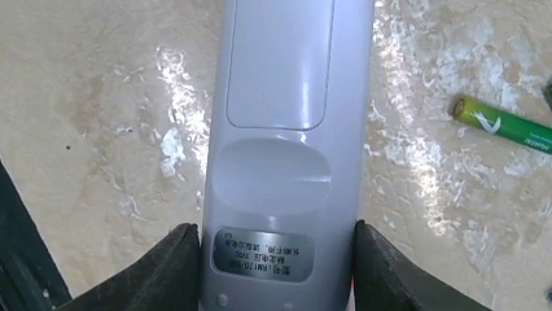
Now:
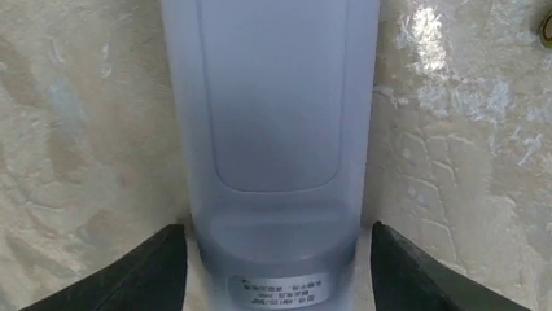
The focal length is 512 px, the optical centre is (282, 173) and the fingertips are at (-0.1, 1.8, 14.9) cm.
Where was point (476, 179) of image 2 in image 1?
[427, 211]
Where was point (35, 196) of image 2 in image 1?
[139, 210]
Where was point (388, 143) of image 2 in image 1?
[368, 182]
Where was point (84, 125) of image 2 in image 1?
[181, 161]
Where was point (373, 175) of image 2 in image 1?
[361, 203]
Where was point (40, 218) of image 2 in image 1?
[138, 228]
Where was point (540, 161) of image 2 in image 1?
[468, 199]
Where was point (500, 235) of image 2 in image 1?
[449, 256]
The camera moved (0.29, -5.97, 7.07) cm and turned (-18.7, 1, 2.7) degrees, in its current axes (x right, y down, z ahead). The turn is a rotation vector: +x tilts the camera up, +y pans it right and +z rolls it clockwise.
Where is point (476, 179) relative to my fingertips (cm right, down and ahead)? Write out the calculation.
Same point in image 1: (427, 211)
Lens distortion: small
Corrected for the turn = (427, 211) rotated by (18.7, -1, -2.7) degrees = (419, 34)
Shift in y = 34 - 179 = -145 px
Pixels from centre = 34 - 173 = -139 px
Depth = (focal length · move down - pixels from centre · move ahead) / shift = (512 · (-5.97) - (-139) · 7.07) / (-145) = (-3056.64 - (-982.73)) / (-145) = -2073.91 / (-145) = 14.3 cm
Right of the camera = (x - centre x) · depth / focal length = (476 - 282) · 14.3 / 512 = 5.4 cm
Down from the camera = (y - centre y) · depth / focal length = (179 - 173) · 14.3 / 512 = 0.2 cm
Offset = (right, down, depth) - fingertips = (5.4, 0.2, 14.3) - (-0.1, 1.8, 14.9) = (5.5, -1.6, -0.6) cm
Would closing now pinch that exact spot? no
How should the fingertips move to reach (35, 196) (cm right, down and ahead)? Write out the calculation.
Same point in image 1: (139, 210)
Lens distortion: small
Corrected for the turn = (139, 210) rotated by (18.7, -1, -2.7) degrees = (123, 47)
Shift in y = 47 - 196 = -149 px
Pixels from centre = 47 - 173 = -126 px
Depth = (focal length · move down - pixels from centre · move ahead) / shift = (512 · (-5.97) - (-126) · 7.07) / (-149) = (-3056.64 - (-890.82)) / (-149) = -2165.82 / (-149) = 14.5 cm
Right of the camera = (x - centre x) · depth / focal length = (35 - 282) · 14.5 / 512 = -7.0 cm
Down from the camera = (y - centre y) · depth / focal length = (196 - 173) · 14.5 / 512 = 0.7 cm
Offset = (right, down, depth) - fingertips = (-7.0, 0.7, 14.5) - (-0.1, 1.8, 14.9) = (-6.9, -1.1, -0.4) cm
Would closing now pinch that exact spot? no
